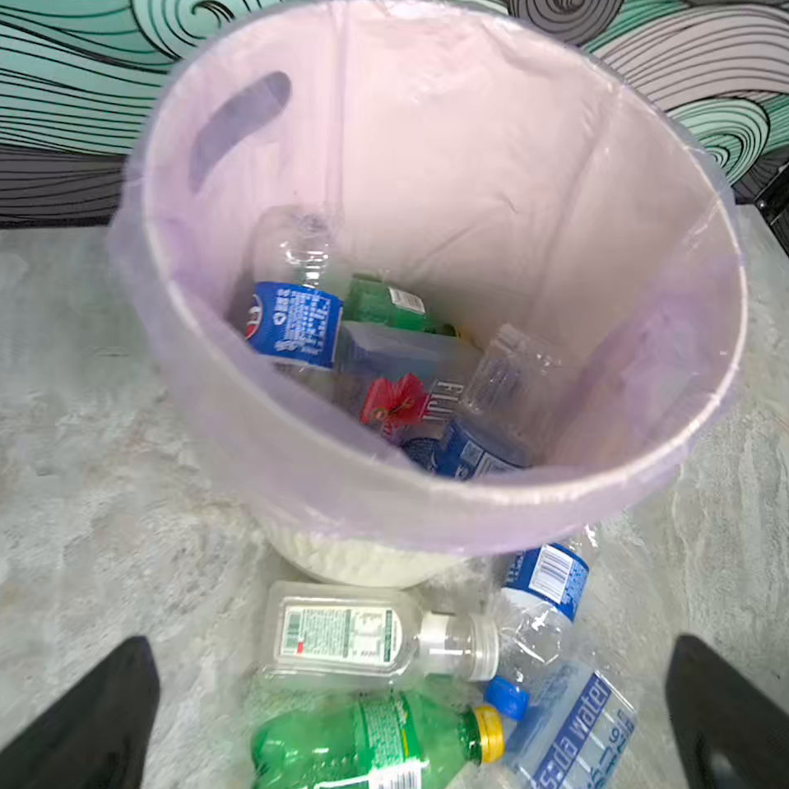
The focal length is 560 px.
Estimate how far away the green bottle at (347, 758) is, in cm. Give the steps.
Real size ~ 15.5 cm
Endpoints: (256, 769), (504, 741)
Apparent size = sqrt((504 - 256)**2 + (769 - 741)**2) = 250 px
Depth = focal length * real size / apparent size = 560 * 15.5 / 250 = 34.7 cm
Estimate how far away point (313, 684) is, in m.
0.366
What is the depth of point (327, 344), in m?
0.337
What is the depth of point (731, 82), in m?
0.634
